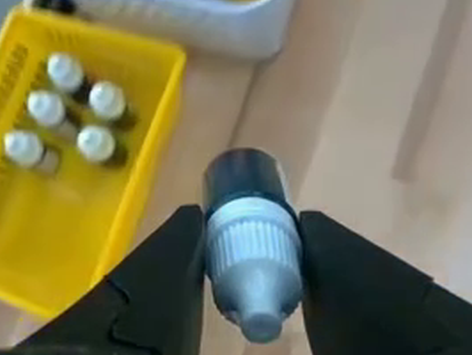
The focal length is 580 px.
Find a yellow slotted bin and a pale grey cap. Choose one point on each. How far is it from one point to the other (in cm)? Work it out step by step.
Yellow slotted bin: pixel (27, 233), depth ≈ 35.4 cm
Pale grey cap: pixel (249, 238), depth ≈ 9.3 cm
Gap across the image ≈ 12.2 cm
Depth gap = 35.4 − 9.3 = 26.1 cm
Straight-line distance = √(gap across the image² + depth gap²) = √(12.2² + 26.1²) = 28.8 cm
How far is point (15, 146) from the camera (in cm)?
32.4
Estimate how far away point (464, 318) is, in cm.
6.5
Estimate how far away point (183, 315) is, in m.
0.072
